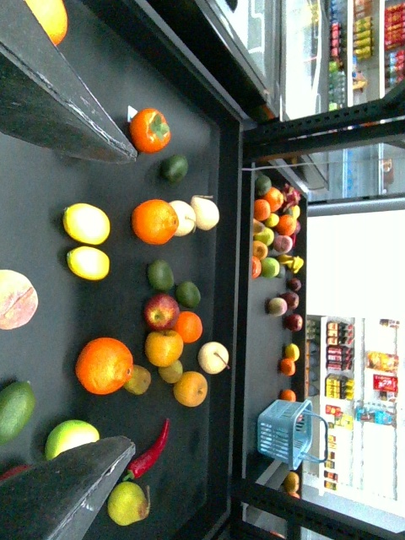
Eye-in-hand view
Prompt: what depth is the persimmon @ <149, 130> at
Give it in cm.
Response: 70.0

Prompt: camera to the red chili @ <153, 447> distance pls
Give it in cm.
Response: 78.6

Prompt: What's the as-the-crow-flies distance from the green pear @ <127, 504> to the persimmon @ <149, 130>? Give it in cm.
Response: 75.9

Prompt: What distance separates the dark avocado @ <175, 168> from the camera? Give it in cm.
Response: 80.9

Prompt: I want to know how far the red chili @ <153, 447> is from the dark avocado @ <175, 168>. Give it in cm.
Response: 66.5

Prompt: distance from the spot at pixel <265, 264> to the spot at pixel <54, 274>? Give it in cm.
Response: 99.0

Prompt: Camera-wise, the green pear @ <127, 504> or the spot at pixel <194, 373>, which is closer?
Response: green pear @ <127, 504>

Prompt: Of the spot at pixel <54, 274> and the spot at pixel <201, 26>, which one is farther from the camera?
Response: spot at pixel <201, 26>

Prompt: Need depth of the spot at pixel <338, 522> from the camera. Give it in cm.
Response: 89.1

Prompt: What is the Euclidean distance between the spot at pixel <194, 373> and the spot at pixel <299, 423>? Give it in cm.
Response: 108.1

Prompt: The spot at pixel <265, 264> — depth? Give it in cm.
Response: 141.4

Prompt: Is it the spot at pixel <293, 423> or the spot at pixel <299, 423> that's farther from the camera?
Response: spot at pixel <299, 423>

